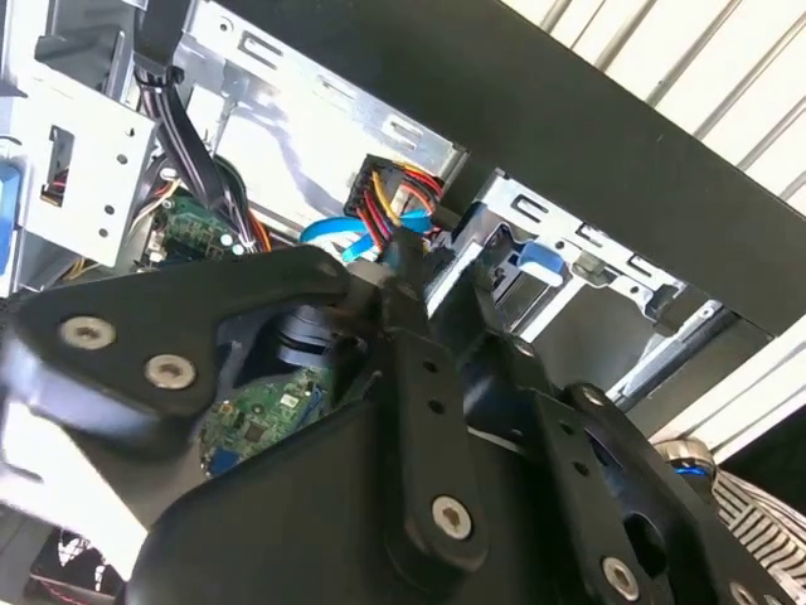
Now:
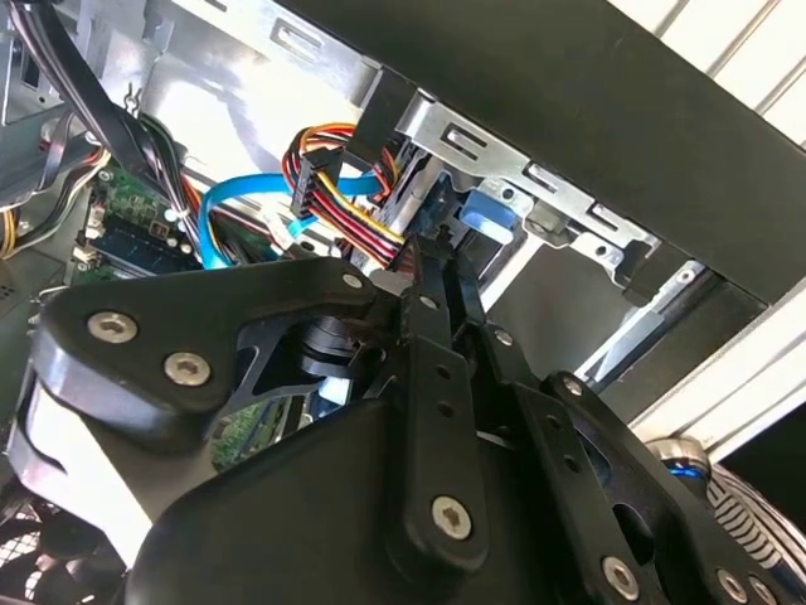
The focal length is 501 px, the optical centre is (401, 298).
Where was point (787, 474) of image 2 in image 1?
[786, 473]
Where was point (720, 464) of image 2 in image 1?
[725, 465]
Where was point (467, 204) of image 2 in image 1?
[523, 253]
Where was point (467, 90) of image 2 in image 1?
[538, 172]
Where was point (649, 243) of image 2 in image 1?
[676, 287]
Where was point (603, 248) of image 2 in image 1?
[637, 288]
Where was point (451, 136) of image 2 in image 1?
[520, 205]
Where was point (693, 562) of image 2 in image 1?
on the gripper
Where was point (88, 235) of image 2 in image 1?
[152, 258]
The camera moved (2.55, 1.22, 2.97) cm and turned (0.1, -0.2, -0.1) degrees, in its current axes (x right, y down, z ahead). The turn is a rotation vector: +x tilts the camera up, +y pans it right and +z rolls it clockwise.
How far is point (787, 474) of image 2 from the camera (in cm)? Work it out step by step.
Same point in image 1: (786, 473)
Lens distortion: small
Corrected for the turn = (786, 473) rotated by (-0.1, 0.2, 0.1) degrees = (789, 475)
Parallax in x = 789 − 787 = 2 px, too small to triangulate
Estimated depth ≈ 47.3 cm
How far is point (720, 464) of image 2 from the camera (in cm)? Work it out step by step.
Same point in image 1: (725, 465)
Lens distortion: small
Corrected for the turn = (725, 465) rotated by (-0.1, 0.2, 0.1) degrees = (727, 467)
Parallax in x = 727 − 720 = 7 px, too small to triangulate
Estimated depth ≈ 46.6 cm
